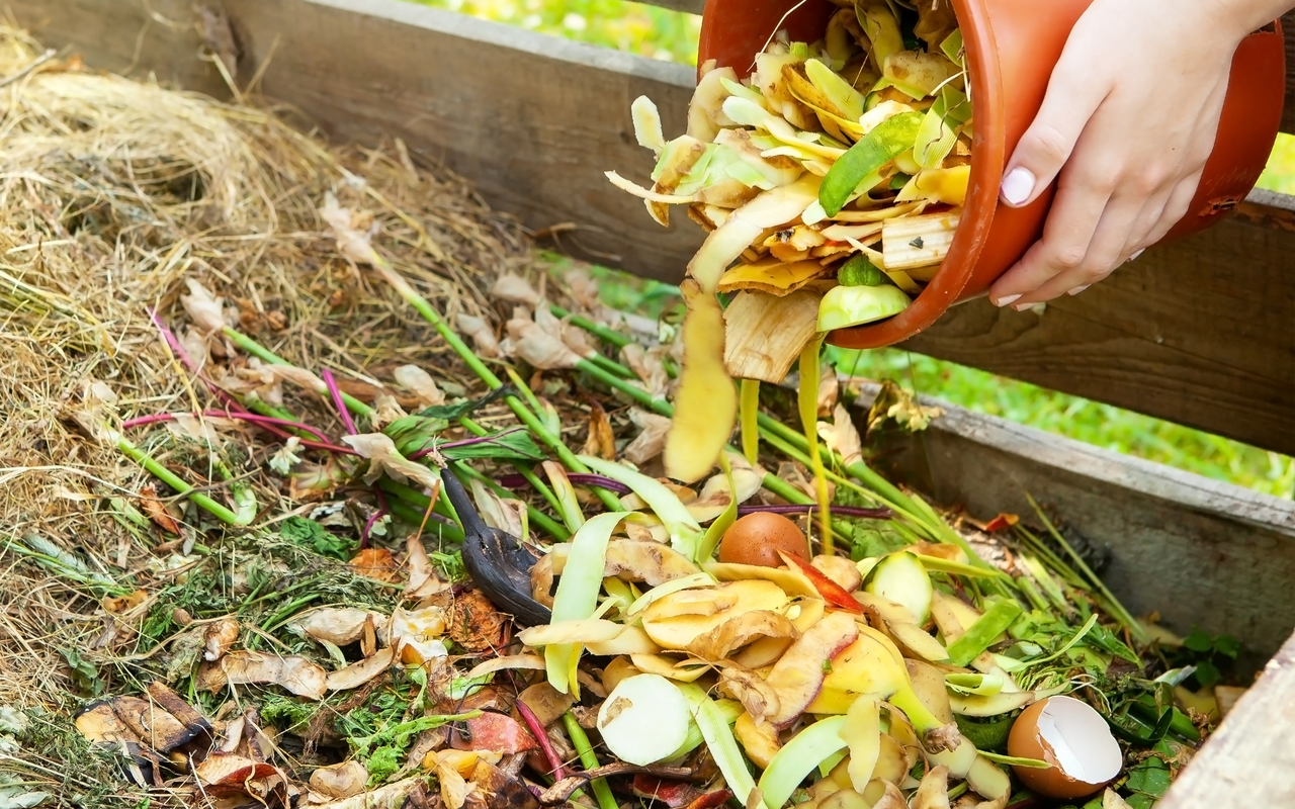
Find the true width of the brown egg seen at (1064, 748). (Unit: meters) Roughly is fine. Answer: Close to 0.05m.
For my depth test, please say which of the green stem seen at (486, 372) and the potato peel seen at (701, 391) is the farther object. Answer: The green stem is further.
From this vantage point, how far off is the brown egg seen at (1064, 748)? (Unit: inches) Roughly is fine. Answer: About 28in.
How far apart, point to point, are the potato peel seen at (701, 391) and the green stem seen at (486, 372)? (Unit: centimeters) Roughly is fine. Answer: Close to 17cm.
